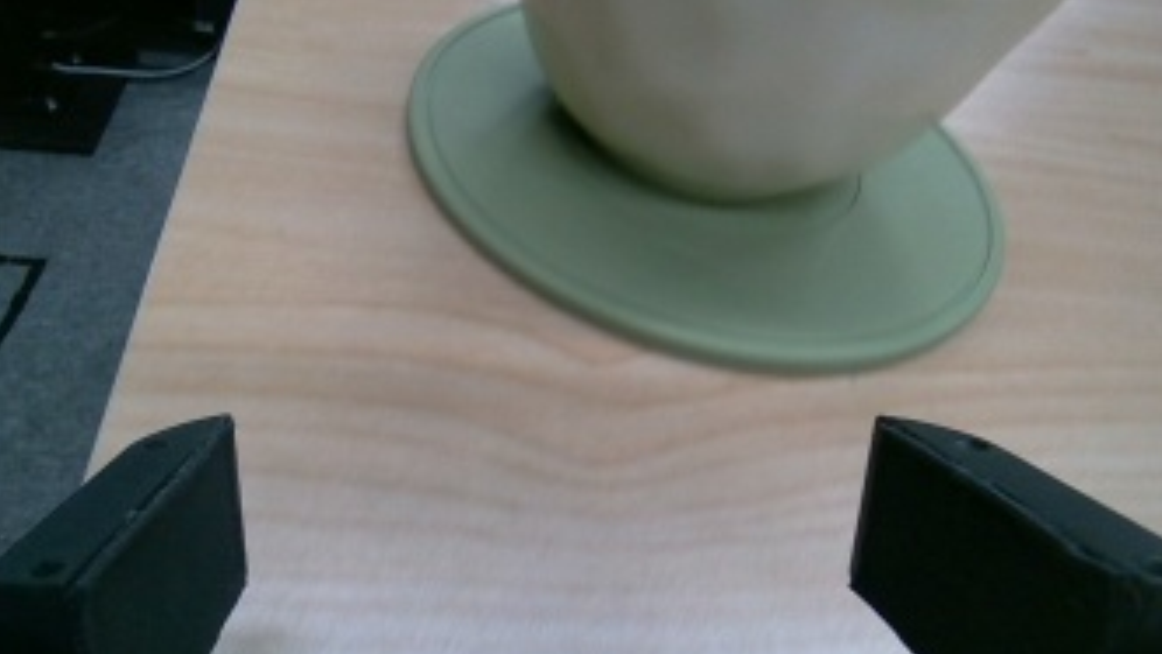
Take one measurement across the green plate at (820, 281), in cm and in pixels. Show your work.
Real span ≈ 14.4 cm
Edge pixels: (412, 128), (988, 291)
Apparent span = √((988 − 412)² + (291 − 128)²) = 599 px
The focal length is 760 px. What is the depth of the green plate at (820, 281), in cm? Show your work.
Depth = focal length × real span ÷ apparent span = 760 × 14.4 ÷ 599 = 18.3 cm
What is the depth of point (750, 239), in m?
0.178
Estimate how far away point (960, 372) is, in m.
0.167
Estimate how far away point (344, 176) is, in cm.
18.0
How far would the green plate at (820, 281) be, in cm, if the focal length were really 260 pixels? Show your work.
Depth = focal length × real span ÷ apparent span = 260 × 14.4 ÷ 599 = 6.3 cm
